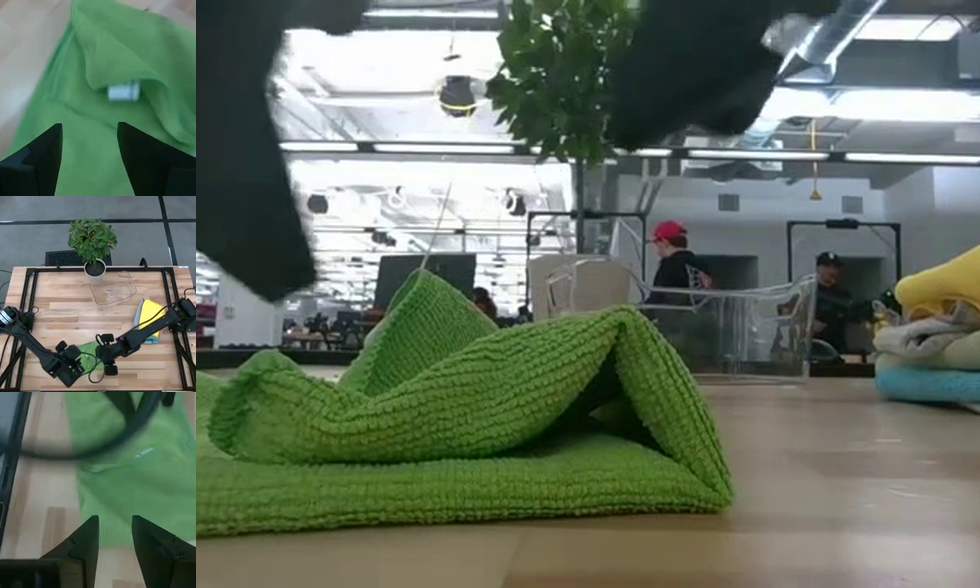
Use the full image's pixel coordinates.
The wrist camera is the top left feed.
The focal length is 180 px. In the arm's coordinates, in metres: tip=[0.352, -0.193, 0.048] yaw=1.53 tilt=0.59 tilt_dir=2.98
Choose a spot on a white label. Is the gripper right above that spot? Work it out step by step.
White label: pixel (123, 91)
Where the gripper would land: (79, 134)
Error right in the picture ≈ 0.035 m
Error up in the picture ≈ 0.035 m
Picture right, in the arm's axes = (cos(yaw), sin(yaw)) = (cos(1.53), sin(1.53)) = (0.041, 0.999)
Picture up, in the arm's axes = (-sin(yaw), cos(yaw)) = (-0.999, 0.041)
Move = error right × picture right + error up × picture up = 0.035 × (0.041, 0.999) + 0.035 × (-0.999, 0.041) = (-0.034, 0.036) m
New position = tip + move = (0.352, -0.193) + (-0.034, 0.036) = (0.318, -0.157) m
Length of the move = √((-0.034)² + 0.036²) = 0.050 m
Lined up (within 0.02 m)? 0.050 ≥ 0.02, so no
